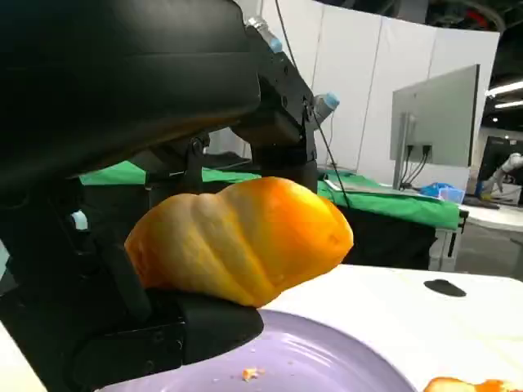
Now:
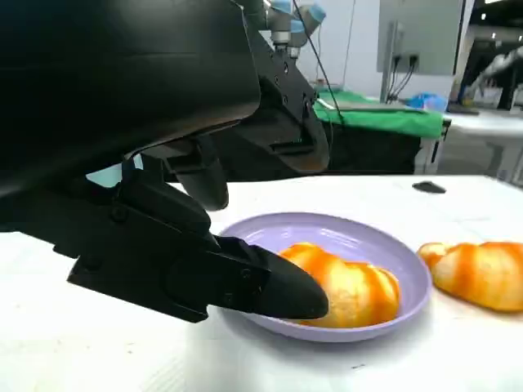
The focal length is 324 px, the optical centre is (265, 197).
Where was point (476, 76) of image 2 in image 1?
[492, 171]
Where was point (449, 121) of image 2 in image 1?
[466, 212]
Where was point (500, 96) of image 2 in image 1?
[519, 194]
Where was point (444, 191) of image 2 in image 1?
[464, 294]
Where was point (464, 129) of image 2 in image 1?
[483, 222]
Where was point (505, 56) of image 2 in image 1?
[520, 155]
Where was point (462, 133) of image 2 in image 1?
[482, 226]
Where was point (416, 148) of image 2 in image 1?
[431, 238]
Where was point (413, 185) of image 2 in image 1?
[425, 283]
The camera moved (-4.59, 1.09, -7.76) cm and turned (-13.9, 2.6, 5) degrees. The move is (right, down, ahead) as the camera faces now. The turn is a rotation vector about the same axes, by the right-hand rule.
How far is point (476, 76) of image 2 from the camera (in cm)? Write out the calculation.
In image 1: (492, 171)
Lens distortion: small
Corrected for the turn = (492, 171) rotated by (13.9, -2.6, -5) degrees = (476, 71)
Shift in y = 71 - 76 = -5 px, too small to triangulate
Depth by eye ~ 215.8 cm
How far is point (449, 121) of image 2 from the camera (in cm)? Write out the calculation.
In image 1: (466, 212)
Lens distortion: small
Corrected for the turn = (466, 212) rotated by (13.9, -2.6, -5) degrees = (448, 116)
Shift in y = 116 - 121 = -5 px, too small to triangulate
Depth by eye ~ 91.8 cm
